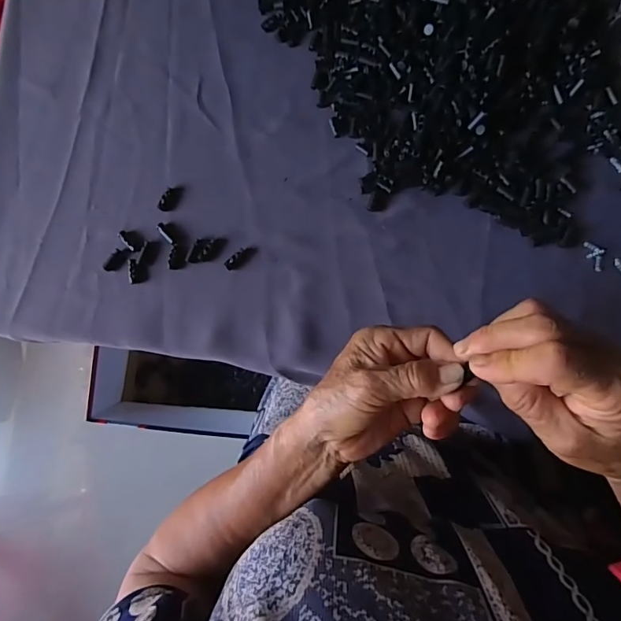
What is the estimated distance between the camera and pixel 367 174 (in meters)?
0.415

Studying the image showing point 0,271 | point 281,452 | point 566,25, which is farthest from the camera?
point 0,271

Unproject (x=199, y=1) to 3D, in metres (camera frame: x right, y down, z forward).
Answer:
(-0.118, -0.326, 0.445)

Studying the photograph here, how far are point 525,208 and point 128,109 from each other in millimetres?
403

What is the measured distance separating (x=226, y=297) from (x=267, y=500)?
18.9 cm

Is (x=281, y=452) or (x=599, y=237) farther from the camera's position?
(x=599, y=237)

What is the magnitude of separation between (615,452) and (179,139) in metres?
0.428

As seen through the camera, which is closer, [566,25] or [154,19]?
[566,25]

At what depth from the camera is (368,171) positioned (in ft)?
1.361

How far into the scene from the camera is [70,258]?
1.431ft

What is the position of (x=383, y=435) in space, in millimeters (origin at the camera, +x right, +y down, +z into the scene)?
(47, 82, 297)

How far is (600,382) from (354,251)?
0.236 meters

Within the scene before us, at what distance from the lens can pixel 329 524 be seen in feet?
0.931

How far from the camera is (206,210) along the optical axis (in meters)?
0.427

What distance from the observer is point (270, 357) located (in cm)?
41.5

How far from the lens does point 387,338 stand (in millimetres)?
292

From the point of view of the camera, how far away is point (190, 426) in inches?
36.20

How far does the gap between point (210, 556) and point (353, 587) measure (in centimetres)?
12.8

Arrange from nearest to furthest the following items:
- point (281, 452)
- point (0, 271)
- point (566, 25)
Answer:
point (281, 452) → point (566, 25) → point (0, 271)

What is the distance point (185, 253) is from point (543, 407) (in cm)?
32.3

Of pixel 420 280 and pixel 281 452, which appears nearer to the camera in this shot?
pixel 281 452

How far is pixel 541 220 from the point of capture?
403mm

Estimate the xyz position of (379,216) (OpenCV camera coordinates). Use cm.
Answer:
(6.4, -9.0, 41.6)
